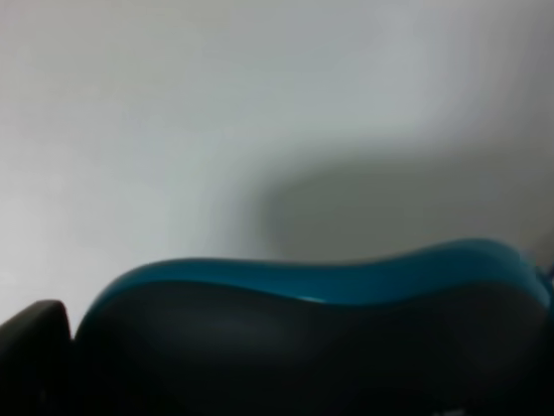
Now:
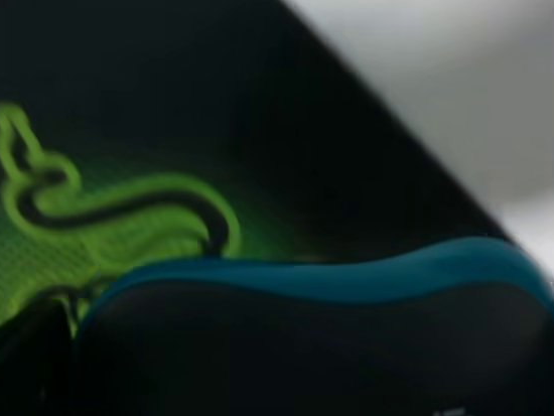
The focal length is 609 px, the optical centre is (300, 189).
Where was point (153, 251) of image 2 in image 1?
out of view
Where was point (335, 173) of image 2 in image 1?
out of view
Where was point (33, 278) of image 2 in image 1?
out of view
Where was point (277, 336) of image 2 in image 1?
moved
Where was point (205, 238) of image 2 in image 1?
out of view
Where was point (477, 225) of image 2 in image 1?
out of view
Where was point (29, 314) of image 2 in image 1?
on the gripper
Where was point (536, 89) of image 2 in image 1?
out of view
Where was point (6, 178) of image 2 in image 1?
out of view
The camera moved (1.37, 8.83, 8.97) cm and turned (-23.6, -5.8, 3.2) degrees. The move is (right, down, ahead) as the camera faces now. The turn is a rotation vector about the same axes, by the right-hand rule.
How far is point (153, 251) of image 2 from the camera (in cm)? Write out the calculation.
In image 1: out of view, so can't triangulate
Depth: about 20.7 cm
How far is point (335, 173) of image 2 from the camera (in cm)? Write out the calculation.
In image 1: out of view, so can't triangulate
Depth: about 19.7 cm
